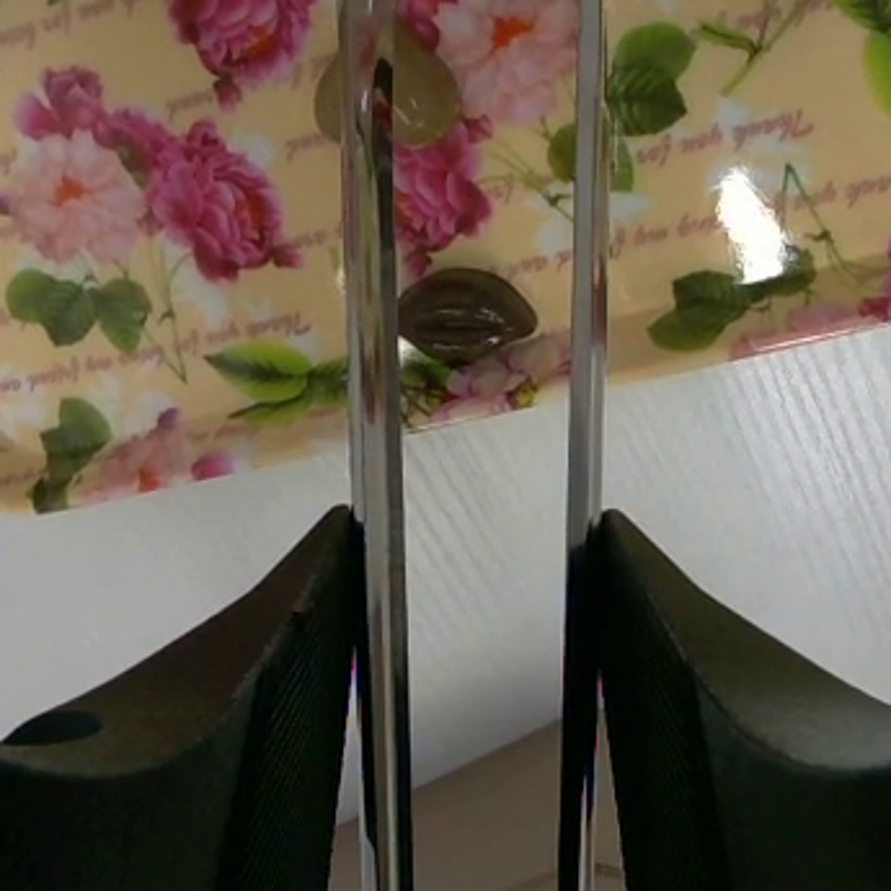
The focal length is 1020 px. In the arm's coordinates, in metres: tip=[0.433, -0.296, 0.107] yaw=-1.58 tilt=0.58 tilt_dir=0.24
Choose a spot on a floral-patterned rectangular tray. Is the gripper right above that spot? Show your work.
Floral-patterned rectangular tray: at (68, 194)
Spot straight below the gripper: (531, 393)
Offset right in the picture ≈ -0.107 m
Offset up in the picture ≈ 0.039 m
Picture right, in the arm's axes = (cos(yaw), sin(yaw)) = (cos(-1.58), sin(-1.58)) = (-0.009, -1.000)
Picture up, in the arm's axes = (-sin(yaw), cos(yaw)) = (1.000, -0.009)
Move = offset right × picture right + offset up × picture up = -0.107 × (-0.009, -1.000) + 0.039 × (1.000, -0.009) = (0.040, 0.107) m
Goal = tip + move = (0.433, -0.296) + (0.040, 0.107) = (0.473, -0.189) m
Distance to move = √(0.040² + 0.107²) = 0.114 m
Lined up (within 0.02 m)? 0.114 ≥ 0.02, so no
